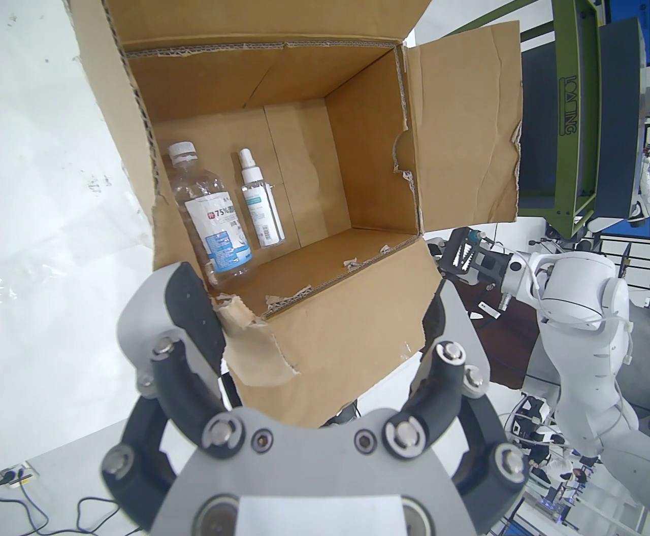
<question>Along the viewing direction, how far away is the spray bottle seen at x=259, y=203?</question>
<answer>13.1 inches.</answer>
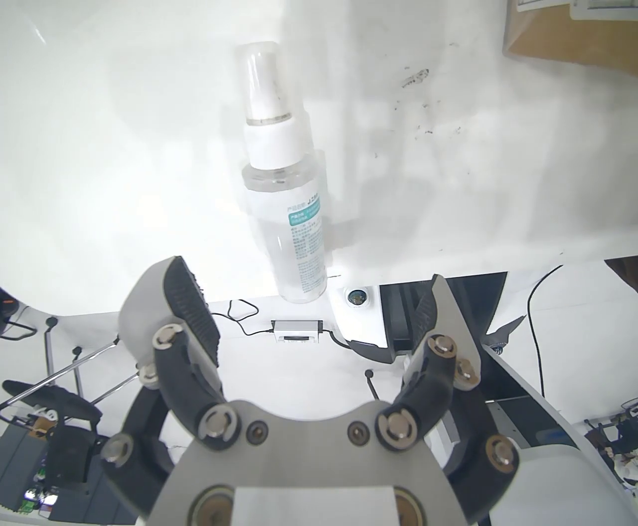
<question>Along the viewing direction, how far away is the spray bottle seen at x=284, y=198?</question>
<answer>4.6 inches.</answer>
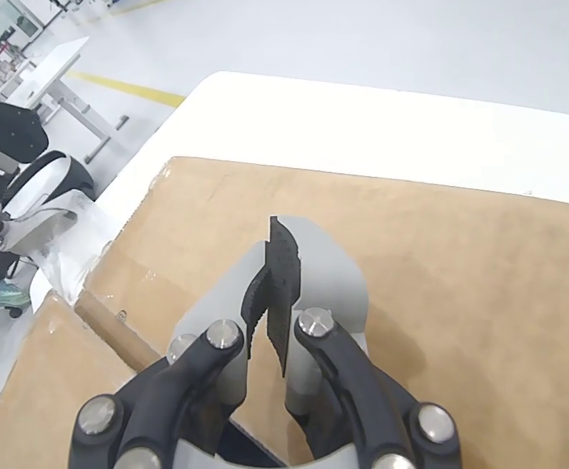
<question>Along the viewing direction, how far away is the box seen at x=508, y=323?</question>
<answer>3.8 inches.</answer>
